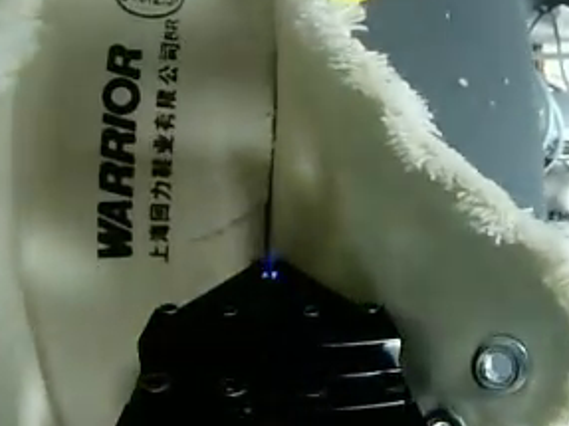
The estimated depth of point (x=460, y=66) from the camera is 6.4 inches.
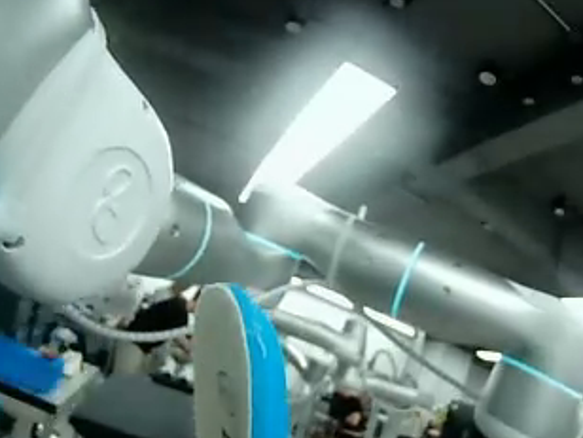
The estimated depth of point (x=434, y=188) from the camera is 116.7 inches.
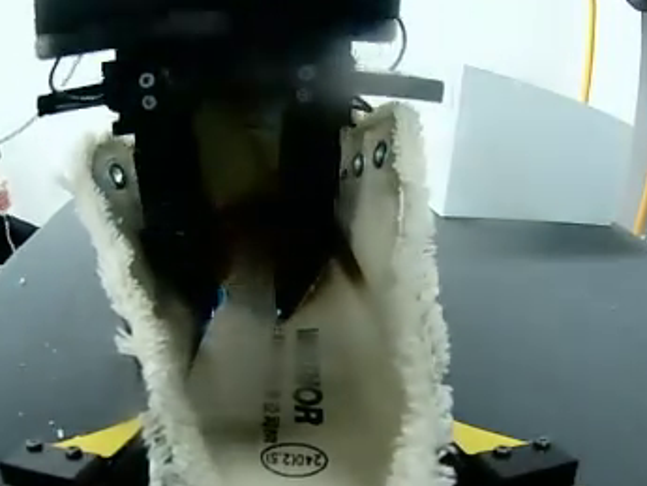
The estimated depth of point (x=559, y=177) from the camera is 14.7 inches.
